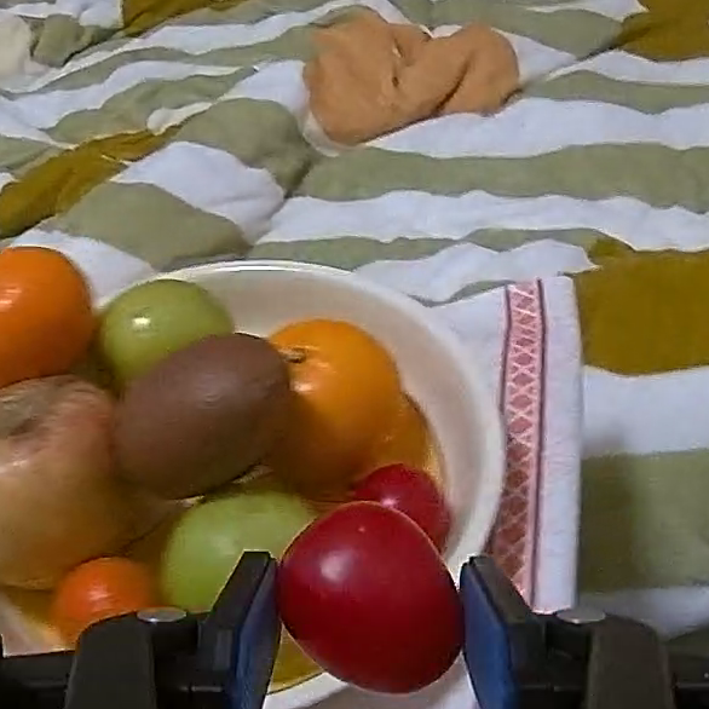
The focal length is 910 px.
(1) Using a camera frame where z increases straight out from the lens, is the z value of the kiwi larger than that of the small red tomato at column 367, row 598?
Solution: yes
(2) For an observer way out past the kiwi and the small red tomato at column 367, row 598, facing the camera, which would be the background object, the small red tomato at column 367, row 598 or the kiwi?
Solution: the small red tomato
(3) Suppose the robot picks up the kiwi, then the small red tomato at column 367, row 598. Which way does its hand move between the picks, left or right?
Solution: right
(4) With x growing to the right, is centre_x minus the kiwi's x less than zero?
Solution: no
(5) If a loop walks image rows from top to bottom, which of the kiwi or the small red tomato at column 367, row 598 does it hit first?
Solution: the kiwi
